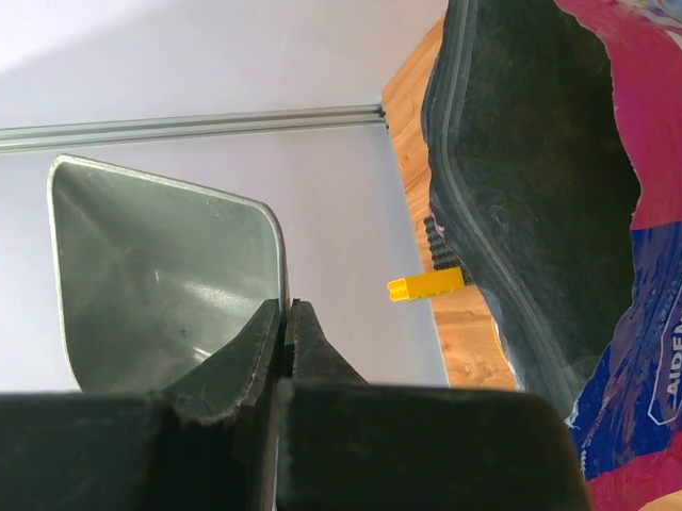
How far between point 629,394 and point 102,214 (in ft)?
0.652

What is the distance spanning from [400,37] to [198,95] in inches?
13.71

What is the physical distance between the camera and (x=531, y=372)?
0.607 feet

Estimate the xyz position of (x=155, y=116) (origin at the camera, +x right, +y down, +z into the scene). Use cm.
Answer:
(-34.1, -25.5, 80.5)

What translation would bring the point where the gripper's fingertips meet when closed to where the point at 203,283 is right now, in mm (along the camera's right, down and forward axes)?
(-33, -6, 22)

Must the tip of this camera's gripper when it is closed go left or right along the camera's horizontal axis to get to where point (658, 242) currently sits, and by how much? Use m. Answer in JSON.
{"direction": "right", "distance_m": 0.114}

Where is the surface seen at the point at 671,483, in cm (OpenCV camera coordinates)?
(13.3, 9.2, 19.7)

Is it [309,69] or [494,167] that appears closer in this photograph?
[494,167]

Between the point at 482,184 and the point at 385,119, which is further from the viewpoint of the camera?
the point at 385,119

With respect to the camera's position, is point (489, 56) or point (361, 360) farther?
point (361, 360)

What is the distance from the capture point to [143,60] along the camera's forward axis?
2.100 feet

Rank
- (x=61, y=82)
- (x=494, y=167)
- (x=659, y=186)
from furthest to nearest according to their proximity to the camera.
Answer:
(x=61, y=82) > (x=494, y=167) > (x=659, y=186)

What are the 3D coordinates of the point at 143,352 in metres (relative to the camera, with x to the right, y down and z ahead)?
(-0.080, 0.039, 0.178)

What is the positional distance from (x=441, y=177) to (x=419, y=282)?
1.683 feet

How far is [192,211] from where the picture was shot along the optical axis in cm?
14.4

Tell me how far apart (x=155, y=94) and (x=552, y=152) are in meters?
0.662

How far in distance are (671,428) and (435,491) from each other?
0.214 meters

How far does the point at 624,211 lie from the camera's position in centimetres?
30.1

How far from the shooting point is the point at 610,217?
0.291m

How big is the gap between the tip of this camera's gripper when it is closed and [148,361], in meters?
0.072

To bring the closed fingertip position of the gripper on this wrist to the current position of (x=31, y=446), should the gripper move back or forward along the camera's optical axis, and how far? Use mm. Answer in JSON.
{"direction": "back", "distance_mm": 118}

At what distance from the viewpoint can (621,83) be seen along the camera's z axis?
5.64 inches

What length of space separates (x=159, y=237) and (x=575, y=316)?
18.4 cm

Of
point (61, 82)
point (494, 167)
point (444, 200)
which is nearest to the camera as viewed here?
point (444, 200)

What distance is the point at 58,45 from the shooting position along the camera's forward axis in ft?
1.874

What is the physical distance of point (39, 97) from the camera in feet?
2.201

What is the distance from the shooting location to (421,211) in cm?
83.9
